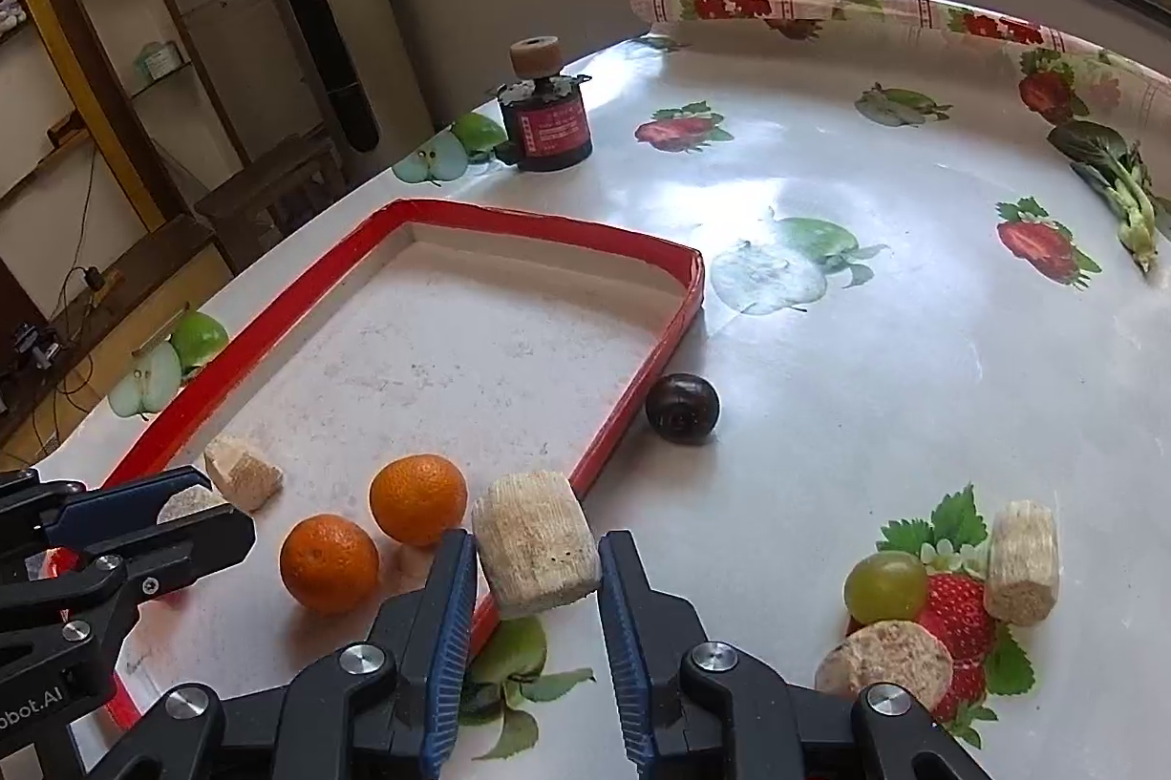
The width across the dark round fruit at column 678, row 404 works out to 0.028 metres.
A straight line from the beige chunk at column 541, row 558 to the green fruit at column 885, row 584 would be 0.113 metres long.
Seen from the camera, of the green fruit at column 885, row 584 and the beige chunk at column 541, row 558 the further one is the green fruit.
